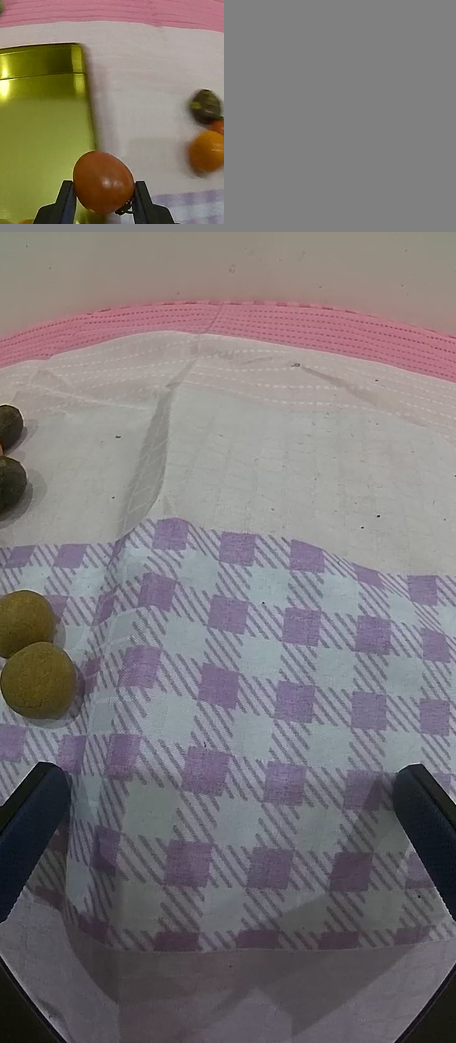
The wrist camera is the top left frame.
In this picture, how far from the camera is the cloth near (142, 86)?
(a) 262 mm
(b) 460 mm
a
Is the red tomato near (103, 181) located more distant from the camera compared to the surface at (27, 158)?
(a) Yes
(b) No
b
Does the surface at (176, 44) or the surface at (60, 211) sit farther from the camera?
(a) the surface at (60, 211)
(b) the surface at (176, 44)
b
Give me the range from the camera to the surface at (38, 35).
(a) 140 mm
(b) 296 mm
b
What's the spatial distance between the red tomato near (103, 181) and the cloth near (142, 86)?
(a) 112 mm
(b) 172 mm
b
